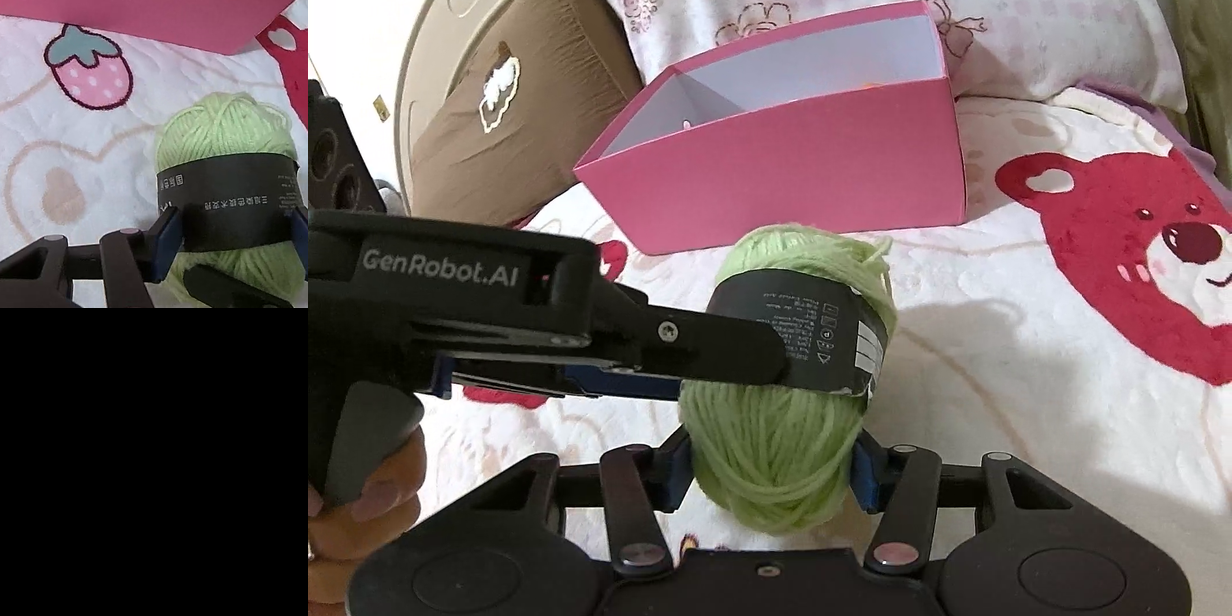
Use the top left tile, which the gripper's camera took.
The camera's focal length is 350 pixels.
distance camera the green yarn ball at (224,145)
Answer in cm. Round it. Around 15 centimeters.
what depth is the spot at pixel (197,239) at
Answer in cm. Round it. Around 15 centimeters.
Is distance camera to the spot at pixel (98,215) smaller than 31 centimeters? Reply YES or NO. YES.
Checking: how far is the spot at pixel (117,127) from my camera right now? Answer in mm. Around 244 millimeters.
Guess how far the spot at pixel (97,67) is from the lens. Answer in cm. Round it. Around 26 centimeters.
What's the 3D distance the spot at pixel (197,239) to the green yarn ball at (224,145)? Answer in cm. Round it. Around 4 centimeters.
